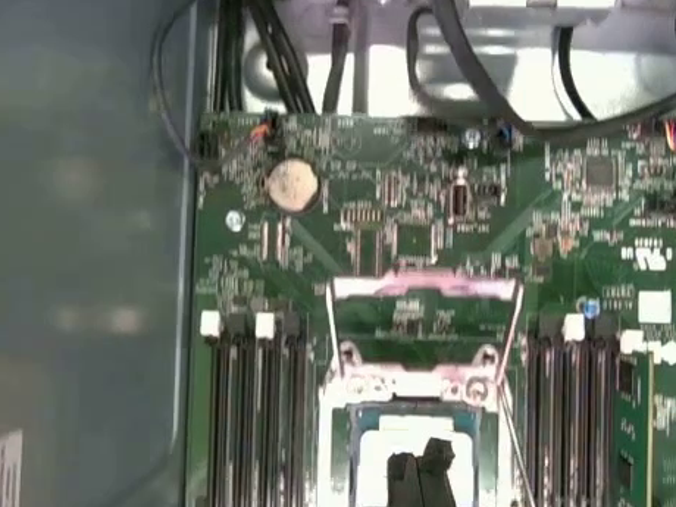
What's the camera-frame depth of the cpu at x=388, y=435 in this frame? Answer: 22.6cm
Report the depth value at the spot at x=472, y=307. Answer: 23.1cm
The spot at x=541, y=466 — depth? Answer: 22.5cm
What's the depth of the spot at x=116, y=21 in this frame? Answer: 17.8cm
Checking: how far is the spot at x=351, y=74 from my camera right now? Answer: 25.4cm
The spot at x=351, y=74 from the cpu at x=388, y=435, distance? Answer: 15.2cm
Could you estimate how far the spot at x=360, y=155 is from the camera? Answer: 23.7cm
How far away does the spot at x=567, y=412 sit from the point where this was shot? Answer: 22.4cm
